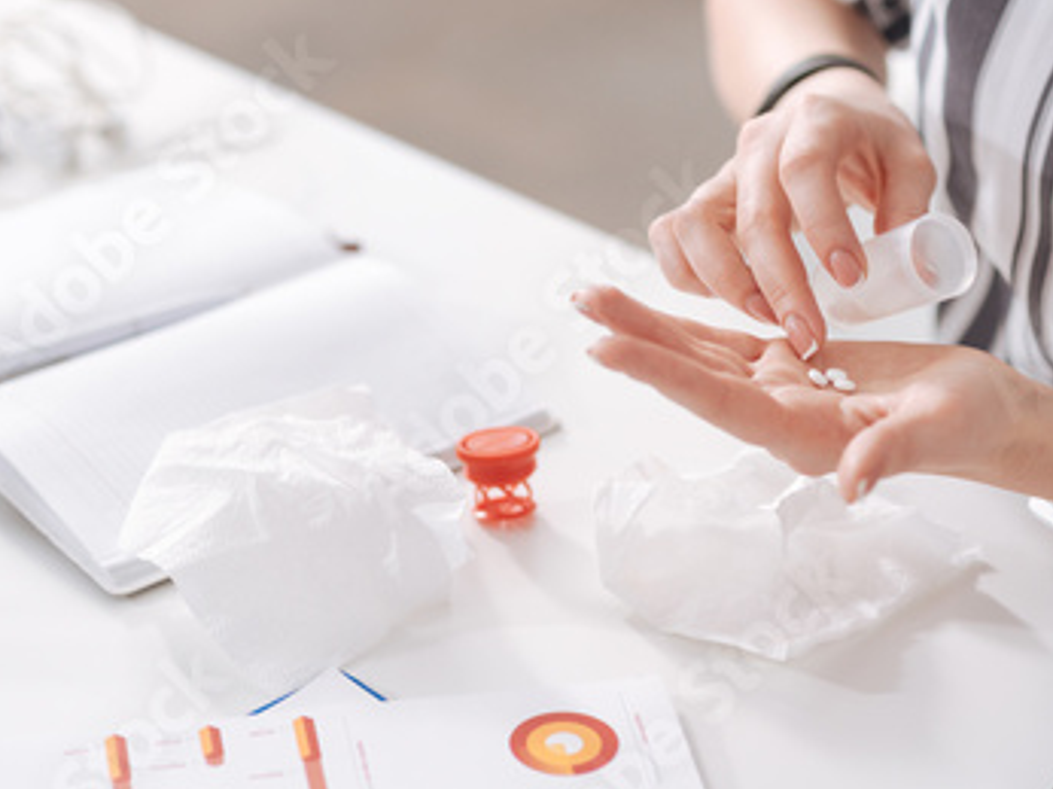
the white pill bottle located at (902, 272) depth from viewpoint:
39.5 inches
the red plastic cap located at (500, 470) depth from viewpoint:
41.1 inches
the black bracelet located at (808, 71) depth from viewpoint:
46.4 inches
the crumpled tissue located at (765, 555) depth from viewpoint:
39.4 inches
